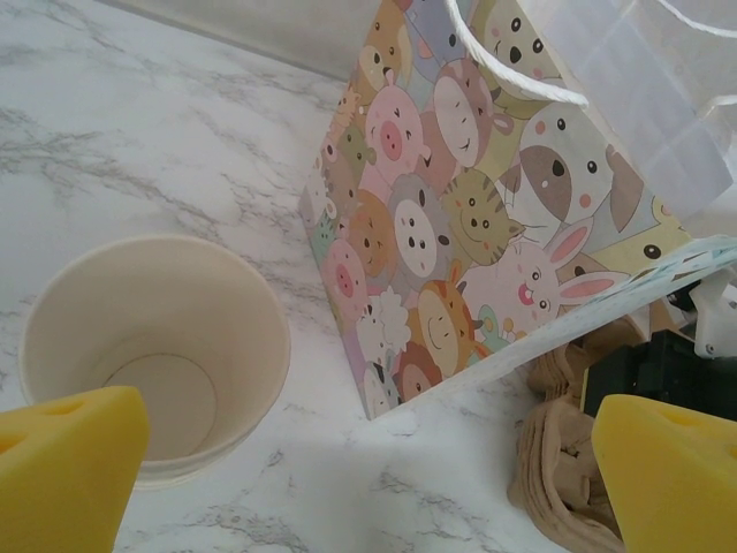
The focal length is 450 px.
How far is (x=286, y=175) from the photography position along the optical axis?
44.4cm

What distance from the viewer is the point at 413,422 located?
0.373 meters

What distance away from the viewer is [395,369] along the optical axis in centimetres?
31.4

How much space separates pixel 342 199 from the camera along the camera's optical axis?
35.2 centimetres

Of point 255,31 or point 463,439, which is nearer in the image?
point 463,439

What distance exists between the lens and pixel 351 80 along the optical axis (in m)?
0.309

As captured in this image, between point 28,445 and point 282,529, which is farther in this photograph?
point 282,529

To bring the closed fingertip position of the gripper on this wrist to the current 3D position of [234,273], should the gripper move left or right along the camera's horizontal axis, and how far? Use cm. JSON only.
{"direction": "left", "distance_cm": 5.6}

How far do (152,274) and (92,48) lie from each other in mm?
369

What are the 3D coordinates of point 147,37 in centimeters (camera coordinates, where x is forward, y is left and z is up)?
(45.9, 22.5, 24.4)

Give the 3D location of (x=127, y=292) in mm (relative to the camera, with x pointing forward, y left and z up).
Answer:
(183, 98, -7)

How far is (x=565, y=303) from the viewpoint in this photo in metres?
0.188

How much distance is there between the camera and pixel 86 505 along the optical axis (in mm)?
77

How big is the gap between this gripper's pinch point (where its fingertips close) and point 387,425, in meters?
0.283

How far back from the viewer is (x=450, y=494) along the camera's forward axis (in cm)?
35.6

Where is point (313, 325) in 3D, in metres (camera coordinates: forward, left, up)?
(0.379, 0.045, -0.043)

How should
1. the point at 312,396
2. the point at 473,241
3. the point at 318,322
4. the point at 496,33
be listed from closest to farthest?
the point at 496,33
the point at 473,241
the point at 312,396
the point at 318,322

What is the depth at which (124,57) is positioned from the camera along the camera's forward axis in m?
0.435

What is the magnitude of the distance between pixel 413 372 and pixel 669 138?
0.198 m

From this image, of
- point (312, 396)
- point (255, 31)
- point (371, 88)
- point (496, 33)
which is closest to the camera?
point (496, 33)

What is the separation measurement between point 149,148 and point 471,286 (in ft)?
1.045

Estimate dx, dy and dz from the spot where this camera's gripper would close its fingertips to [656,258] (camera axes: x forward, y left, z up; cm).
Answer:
(5.7, -9.8, 3.5)

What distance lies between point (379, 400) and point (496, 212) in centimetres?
18.3

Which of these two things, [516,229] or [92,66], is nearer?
[516,229]

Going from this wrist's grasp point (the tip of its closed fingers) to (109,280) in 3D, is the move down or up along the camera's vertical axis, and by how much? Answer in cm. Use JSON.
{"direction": "up", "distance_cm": 2.7}

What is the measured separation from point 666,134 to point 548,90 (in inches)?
5.34

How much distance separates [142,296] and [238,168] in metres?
0.259
